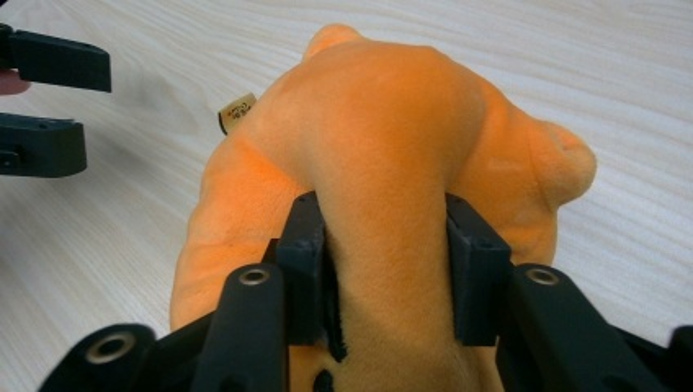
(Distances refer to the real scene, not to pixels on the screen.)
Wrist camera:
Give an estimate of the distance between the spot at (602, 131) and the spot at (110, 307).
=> 10.6 inches
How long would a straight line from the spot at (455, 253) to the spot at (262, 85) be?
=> 7.5 inches
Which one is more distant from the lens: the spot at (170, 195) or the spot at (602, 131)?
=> the spot at (170, 195)
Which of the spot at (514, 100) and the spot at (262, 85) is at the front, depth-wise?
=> the spot at (514, 100)
